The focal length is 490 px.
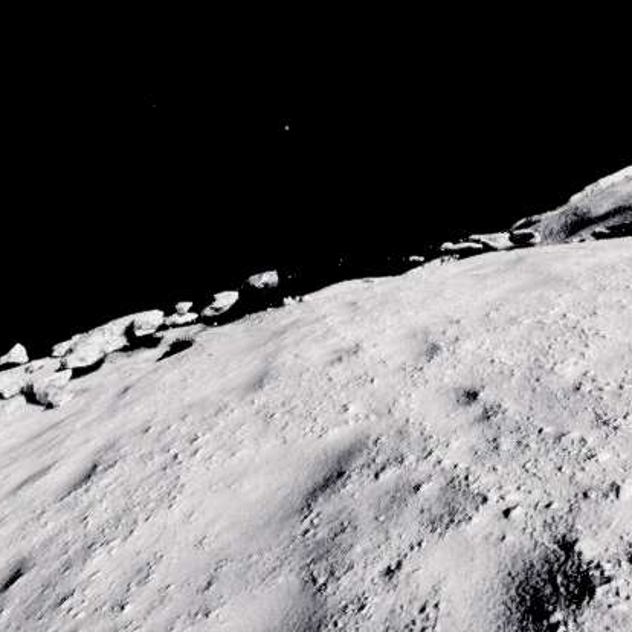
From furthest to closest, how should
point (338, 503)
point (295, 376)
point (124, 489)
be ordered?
1. point (295, 376)
2. point (124, 489)
3. point (338, 503)

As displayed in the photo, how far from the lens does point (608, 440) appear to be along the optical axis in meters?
3.03

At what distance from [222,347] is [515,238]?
618 centimetres

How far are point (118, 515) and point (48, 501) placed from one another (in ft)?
4.33

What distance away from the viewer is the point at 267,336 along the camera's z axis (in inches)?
315

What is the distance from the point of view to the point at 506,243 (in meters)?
11.5

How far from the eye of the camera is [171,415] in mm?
6224

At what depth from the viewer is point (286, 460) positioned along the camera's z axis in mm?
4289

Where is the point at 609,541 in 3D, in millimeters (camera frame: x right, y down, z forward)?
(1286, 986, 2242)

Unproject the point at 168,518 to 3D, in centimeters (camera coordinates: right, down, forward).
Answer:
(-122, 167, 410)

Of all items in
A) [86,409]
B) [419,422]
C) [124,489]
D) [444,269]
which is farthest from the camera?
[444,269]

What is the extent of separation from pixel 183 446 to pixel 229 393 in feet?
3.66

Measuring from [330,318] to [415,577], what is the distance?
5.62 metres

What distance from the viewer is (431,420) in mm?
4157

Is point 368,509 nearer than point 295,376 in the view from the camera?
Yes

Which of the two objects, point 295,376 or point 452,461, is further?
point 295,376

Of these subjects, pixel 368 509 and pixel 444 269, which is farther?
pixel 444 269

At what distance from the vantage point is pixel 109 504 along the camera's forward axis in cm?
467

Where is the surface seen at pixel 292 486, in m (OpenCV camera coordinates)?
(-0.19, 1.33, 3.90)

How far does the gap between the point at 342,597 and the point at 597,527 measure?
126 centimetres

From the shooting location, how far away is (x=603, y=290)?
18.4 feet

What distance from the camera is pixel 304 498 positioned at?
146 inches

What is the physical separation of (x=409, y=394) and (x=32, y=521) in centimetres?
394
